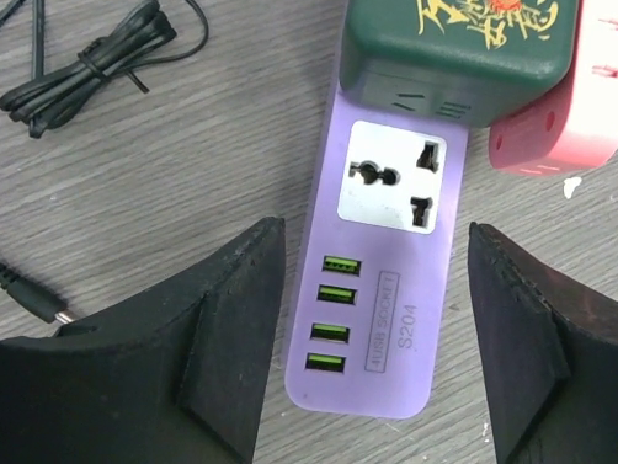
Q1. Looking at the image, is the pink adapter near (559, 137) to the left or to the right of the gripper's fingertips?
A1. right

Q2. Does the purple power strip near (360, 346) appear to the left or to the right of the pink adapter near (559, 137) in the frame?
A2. left

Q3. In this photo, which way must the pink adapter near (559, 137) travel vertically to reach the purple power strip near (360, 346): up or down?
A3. down

